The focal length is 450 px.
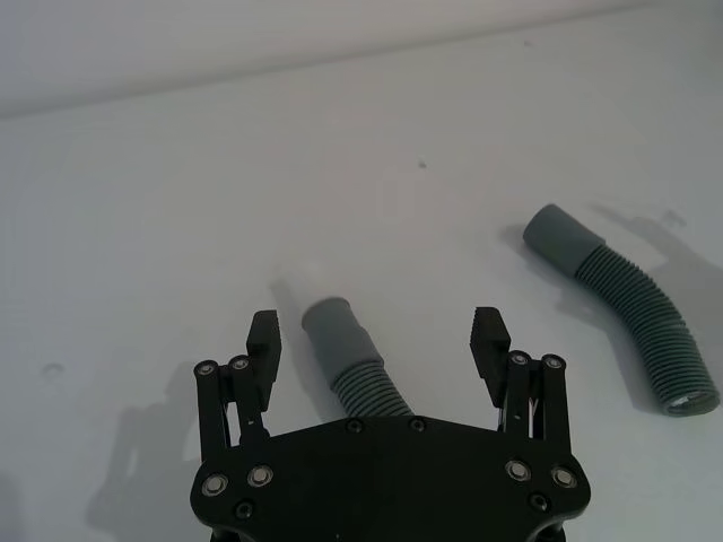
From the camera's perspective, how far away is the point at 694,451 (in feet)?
0.714

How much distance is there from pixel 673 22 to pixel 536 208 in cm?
46.3

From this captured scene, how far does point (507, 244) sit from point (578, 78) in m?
0.254

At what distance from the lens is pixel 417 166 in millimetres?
312

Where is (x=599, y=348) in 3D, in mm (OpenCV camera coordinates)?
(133, 42, 246)

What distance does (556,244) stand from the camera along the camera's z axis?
26.7 cm

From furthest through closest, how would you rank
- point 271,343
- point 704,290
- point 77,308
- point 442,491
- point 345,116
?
point 345,116
point 704,290
point 77,308
point 271,343
point 442,491

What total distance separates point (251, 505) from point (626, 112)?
448 millimetres

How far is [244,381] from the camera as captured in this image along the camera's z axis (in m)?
0.142

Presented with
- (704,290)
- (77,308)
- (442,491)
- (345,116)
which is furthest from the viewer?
(345,116)

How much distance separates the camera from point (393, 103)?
0.354m

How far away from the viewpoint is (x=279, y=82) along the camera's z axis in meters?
0.344

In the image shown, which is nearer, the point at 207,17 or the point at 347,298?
the point at 347,298

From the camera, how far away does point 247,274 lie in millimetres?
233

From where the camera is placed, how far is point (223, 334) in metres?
0.211

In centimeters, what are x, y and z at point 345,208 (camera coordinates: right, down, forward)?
(-1.0, -4.0, 27.6)

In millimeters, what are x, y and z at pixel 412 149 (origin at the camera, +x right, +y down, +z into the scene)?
(38, -89, 323)

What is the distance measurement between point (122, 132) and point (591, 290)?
0.307 metres

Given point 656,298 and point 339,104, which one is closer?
point 656,298

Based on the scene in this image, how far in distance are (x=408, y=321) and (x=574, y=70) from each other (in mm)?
355

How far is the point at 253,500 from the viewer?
9.3 centimetres

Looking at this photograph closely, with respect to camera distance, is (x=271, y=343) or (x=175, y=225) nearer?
(x=271, y=343)

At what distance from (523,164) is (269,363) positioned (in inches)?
10.29
